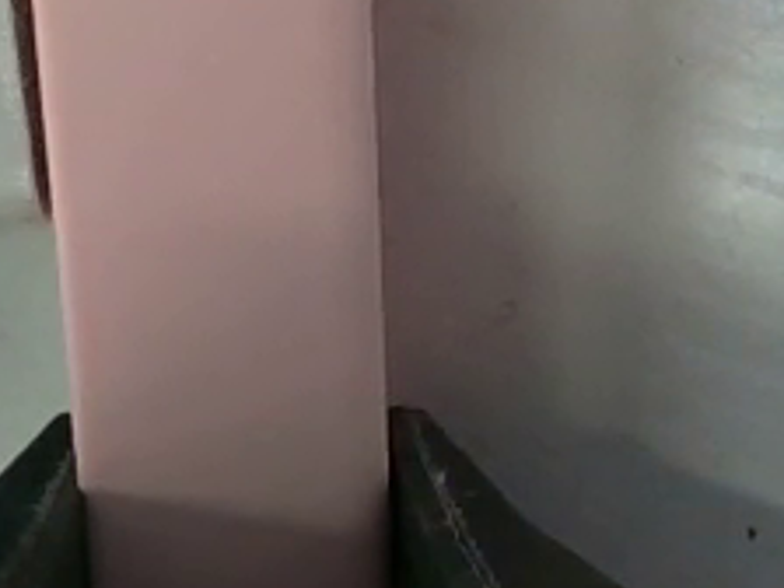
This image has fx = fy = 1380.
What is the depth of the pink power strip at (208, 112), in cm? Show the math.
Actual size ≈ 2.6 cm
Edge pixels: (46, 124), (374, 100)
Size in the image = sqrt((374 - 46)^2 + (124 - 100)^2) = 329 px
Distance from the camera = focal length * actual size / size in the image = 1380 * 2.6 / 329 = 10.9 cm
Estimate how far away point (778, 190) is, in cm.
11.8
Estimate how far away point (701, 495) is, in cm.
12.9
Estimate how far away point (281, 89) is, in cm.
10.9
